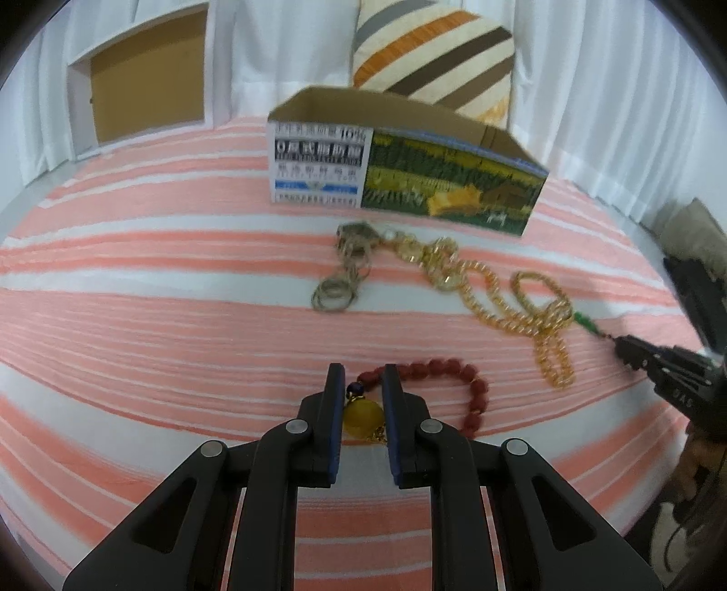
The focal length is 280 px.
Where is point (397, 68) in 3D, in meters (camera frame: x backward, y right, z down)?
(-0.415, 0.073, -0.461)

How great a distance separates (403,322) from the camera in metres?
0.167

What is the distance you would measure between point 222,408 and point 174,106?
701mm

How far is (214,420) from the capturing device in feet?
0.356

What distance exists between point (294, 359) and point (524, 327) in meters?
0.156

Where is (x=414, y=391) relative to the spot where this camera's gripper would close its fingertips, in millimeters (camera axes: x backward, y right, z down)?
(-5, 27, 11)

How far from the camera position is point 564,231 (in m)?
0.330

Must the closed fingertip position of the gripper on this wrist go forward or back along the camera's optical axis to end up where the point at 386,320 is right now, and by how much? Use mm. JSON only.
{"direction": "forward", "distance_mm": 35}

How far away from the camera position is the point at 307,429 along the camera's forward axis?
0.074 m

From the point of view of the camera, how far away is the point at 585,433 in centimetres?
12.2

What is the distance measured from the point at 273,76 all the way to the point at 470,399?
668mm

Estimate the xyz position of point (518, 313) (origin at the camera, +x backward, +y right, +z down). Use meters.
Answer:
(-0.184, 0.116, 0.010)

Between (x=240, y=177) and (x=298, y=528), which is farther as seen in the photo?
(x=240, y=177)

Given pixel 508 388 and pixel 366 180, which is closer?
pixel 508 388

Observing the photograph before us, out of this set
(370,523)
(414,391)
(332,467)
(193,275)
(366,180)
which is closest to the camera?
(332,467)

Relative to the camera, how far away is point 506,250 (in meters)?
0.247

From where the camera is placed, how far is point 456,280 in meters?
0.200

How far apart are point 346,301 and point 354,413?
0.080 metres

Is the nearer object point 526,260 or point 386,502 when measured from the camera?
point 386,502

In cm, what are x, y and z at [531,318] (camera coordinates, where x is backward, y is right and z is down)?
(-18.2, 12.8, 1.4)

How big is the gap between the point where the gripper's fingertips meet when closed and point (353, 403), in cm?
2.3

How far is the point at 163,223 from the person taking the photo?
0.203 meters

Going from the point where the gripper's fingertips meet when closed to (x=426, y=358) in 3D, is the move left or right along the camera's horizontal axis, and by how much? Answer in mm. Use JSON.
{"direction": "right", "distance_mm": 37}

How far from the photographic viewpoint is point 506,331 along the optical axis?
0.569ft

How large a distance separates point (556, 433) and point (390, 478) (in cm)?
10.5

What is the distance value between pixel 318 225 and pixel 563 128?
0.768 meters

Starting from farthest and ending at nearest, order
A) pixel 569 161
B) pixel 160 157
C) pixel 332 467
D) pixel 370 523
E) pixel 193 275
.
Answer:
1. pixel 569 161
2. pixel 160 157
3. pixel 193 275
4. pixel 370 523
5. pixel 332 467
